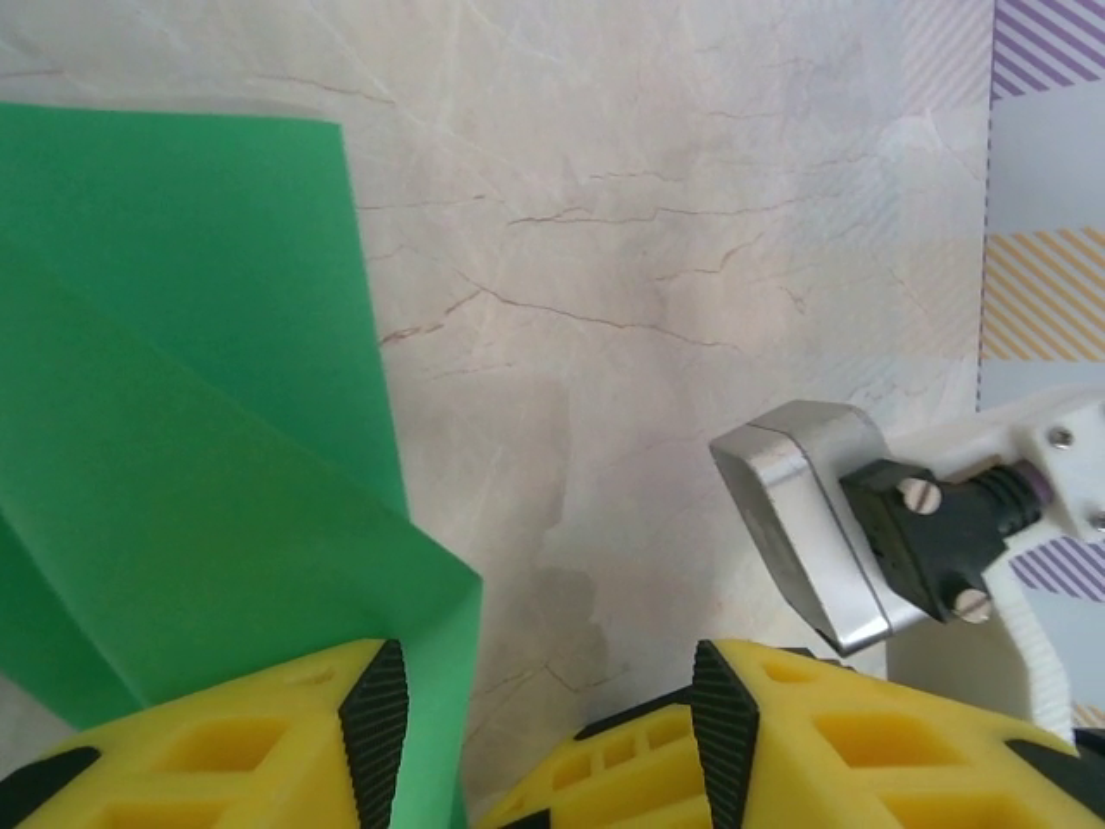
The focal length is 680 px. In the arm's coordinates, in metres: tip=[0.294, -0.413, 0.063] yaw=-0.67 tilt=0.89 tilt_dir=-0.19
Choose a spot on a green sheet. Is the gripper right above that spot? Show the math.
Green sheet: pixel (204, 531)
Going straight down, the gripper lands at: (427, 623)
Offset right in the image ≈ -0.032 m
Offset up in the image ≈ 0.021 m
Image right, in the arm's axes = (cos(yaw), sin(yaw)) = (cos(-0.67), sin(-0.67)) = (0.784, -0.621)
Image up, in the arm's axes = (-sin(yaw), cos(yaw)) = (0.621, 0.784)
Move = offset right × image right + offset up × image up = -0.032 × (0.784, -0.621) + 0.021 × (0.621, 0.784) = (-0.012, 0.036) m
New position = tip + move = (0.294, -0.413) + (-0.012, 0.036) = (0.282, -0.377) m
Length of the move = √((-0.012)² + 0.036²) = 0.038 m
Lined up (within 0.02 m)? 0.038 ≥ 0.02, so no
